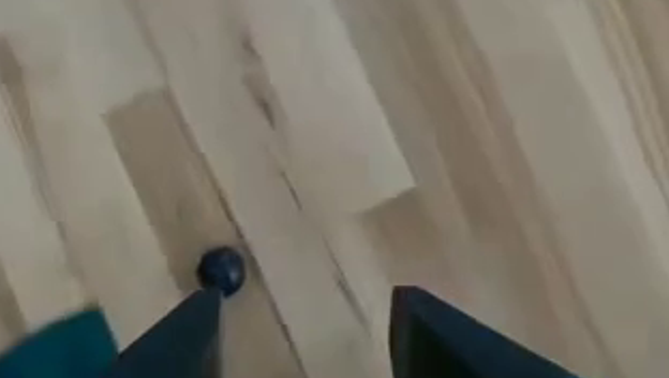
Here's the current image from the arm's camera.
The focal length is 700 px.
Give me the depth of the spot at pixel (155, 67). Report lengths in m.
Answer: ~0.349 metres
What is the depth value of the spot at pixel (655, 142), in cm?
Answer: ~33.6 centimetres
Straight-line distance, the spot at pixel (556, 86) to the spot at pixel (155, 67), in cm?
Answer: ~19.3 centimetres
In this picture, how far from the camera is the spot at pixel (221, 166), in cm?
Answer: ~34.8 centimetres
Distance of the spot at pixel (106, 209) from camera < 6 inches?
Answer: No
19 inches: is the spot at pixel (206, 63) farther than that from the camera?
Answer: No
